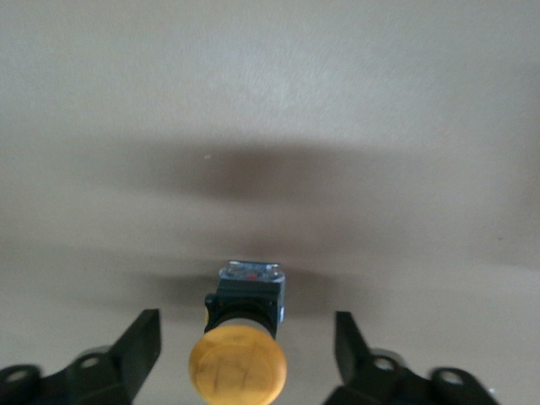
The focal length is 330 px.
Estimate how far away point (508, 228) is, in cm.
18.9
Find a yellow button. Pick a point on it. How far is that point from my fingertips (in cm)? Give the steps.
Where the fingertips would meet: pixel (250, 322), depth ~ 16.4 cm
Yellow button: pixel (237, 362), depth ~ 12.2 cm
Ahead = object depth - fingertip depth = 12.2 - 16.4 = -4.2 cm
Right of the fingertips ~ -0.2 cm
Down from the fingertips ~ 0.0 cm
Total distance = sqrt(ahead**2 + right**2 + down**2) = sqrt((-4.2)**2 + (-0.2)**2 + 0.0**2) = 4.2 cm
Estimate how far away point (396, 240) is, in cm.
19.2
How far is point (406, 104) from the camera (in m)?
0.175
